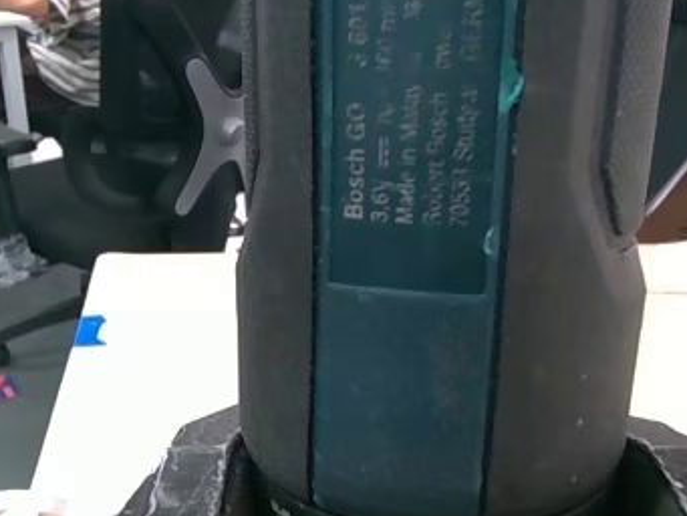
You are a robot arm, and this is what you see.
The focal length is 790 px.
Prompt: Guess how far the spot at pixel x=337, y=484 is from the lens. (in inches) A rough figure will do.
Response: 3in

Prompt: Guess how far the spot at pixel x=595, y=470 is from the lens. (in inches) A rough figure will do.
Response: 3in

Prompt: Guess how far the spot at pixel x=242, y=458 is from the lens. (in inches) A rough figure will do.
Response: 3in

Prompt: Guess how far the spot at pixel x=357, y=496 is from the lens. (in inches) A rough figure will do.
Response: 3in

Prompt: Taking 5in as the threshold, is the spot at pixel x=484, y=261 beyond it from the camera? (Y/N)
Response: N

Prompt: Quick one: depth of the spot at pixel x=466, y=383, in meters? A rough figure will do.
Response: 0.06m

